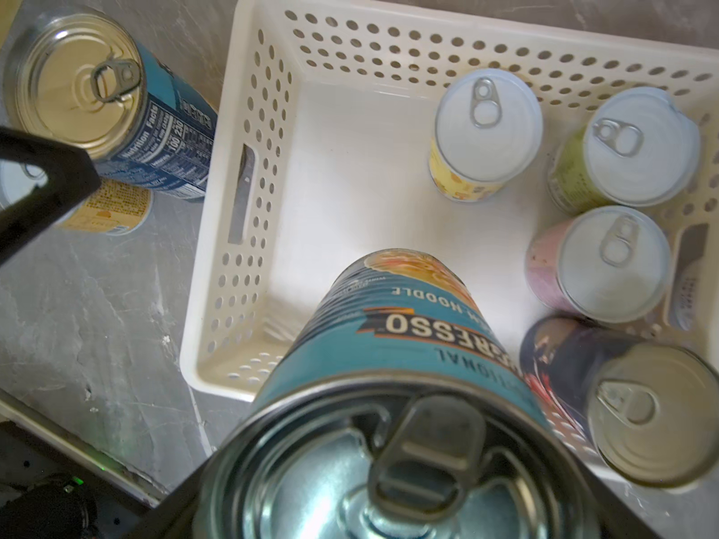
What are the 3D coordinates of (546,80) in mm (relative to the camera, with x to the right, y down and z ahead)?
(140, -131, 214)

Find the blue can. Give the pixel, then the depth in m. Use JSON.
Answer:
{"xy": [391, 345], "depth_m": 0.069}

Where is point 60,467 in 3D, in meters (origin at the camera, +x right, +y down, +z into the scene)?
(-0.284, 0.177, 0.316)

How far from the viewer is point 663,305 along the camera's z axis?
19.3cm

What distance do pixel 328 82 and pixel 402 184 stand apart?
11.0cm

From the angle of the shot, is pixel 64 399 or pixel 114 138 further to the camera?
pixel 64 399

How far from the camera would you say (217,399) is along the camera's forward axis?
0.303 meters

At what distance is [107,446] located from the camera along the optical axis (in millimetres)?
318

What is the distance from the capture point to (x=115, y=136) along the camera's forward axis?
195 millimetres

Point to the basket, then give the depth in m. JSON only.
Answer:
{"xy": [368, 46], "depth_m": 0.224}

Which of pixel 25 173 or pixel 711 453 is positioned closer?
pixel 25 173

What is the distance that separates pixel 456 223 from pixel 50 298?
0.401m

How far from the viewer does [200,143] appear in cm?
24.5

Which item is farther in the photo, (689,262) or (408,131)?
(408,131)

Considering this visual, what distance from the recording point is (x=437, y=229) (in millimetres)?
271

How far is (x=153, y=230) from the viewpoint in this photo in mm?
312

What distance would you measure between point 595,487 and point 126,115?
0.267 metres

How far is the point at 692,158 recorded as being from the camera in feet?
0.606

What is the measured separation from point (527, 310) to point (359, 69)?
0.242 m
